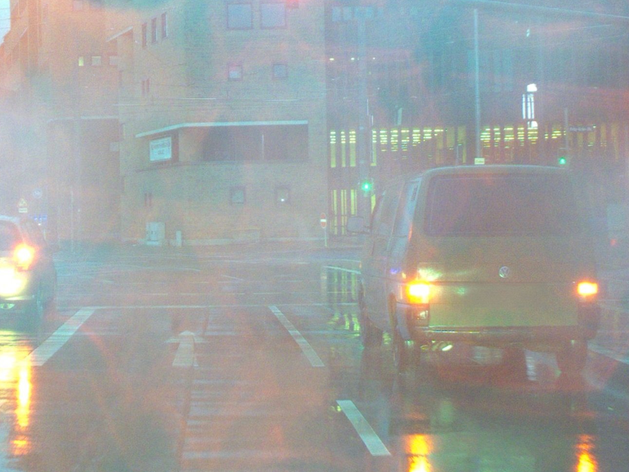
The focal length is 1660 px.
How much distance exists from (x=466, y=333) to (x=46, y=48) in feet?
20.2

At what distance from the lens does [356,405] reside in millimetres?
13057

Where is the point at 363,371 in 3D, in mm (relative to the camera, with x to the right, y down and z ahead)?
(429, 1187, 14704)

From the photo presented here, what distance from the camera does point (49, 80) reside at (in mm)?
9189

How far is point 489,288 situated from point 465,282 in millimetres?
217

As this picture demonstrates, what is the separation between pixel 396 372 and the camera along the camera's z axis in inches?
573

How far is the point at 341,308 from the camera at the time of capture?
14629 mm

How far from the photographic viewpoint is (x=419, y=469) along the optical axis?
1453 cm

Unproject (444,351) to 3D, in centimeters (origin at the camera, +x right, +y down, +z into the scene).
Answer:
(114, 100, 1466)

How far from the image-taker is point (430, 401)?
568 inches

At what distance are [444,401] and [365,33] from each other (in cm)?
2259

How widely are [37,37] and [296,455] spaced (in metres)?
6.39

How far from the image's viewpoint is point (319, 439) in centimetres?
1445

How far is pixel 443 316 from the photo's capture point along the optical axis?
1446 centimetres

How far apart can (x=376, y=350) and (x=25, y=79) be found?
6.05m

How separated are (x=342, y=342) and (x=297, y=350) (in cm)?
41

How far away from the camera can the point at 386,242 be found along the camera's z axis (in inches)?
575

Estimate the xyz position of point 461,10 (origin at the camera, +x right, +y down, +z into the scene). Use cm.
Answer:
(319, -483, 3618)
